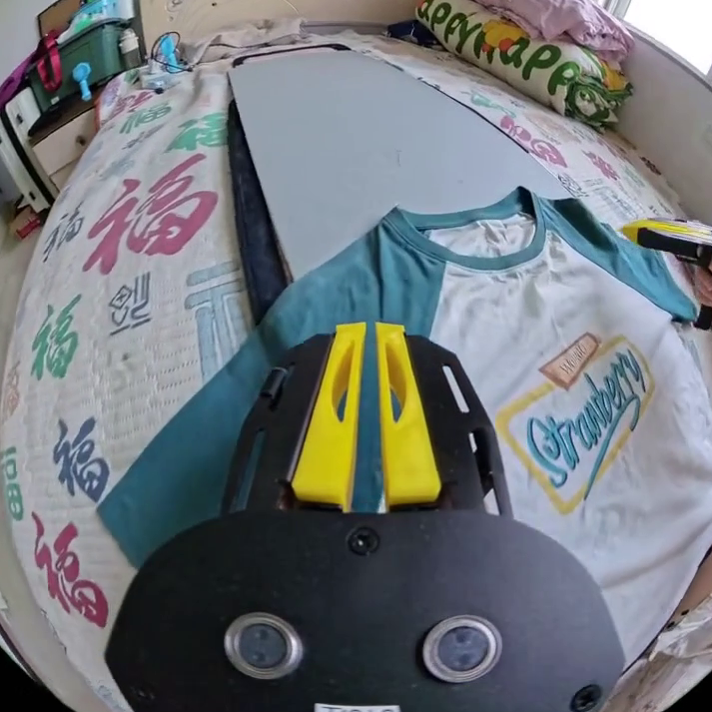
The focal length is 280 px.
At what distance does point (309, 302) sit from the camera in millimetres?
246

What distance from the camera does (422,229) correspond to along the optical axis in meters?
0.29

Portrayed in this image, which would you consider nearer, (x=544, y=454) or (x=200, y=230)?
(x=544, y=454)

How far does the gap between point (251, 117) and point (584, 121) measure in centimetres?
127.9

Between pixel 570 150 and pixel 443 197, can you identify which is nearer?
pixel 443 197

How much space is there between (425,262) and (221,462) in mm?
261

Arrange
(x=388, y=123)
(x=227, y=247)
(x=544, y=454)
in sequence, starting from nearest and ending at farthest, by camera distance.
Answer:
(x=544, y=454)
(x=227, y=247)
(x=388, y=123)

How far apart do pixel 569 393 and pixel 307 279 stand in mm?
279

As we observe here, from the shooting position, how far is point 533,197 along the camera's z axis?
0.32 m

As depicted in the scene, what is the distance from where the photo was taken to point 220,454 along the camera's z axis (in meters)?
0.21

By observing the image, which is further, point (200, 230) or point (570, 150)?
point (570, 150)

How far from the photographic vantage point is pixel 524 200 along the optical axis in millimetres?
317

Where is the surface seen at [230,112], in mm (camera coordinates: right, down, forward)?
(-289, -518, 431)

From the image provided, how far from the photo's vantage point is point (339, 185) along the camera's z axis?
31.6 cm

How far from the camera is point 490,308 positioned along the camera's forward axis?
255 mm

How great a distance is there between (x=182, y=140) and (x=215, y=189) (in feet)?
0.78

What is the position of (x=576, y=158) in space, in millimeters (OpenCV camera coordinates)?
(566, -490, 459)

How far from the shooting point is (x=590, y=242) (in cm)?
30.1

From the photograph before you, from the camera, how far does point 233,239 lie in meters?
0.30

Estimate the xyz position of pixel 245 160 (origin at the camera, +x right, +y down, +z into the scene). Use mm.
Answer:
(-176, -292, 345)

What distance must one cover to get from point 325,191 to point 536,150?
1.671 feet

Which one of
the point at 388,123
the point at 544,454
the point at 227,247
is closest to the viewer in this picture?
the point at 544,454

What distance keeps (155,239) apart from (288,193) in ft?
0.62
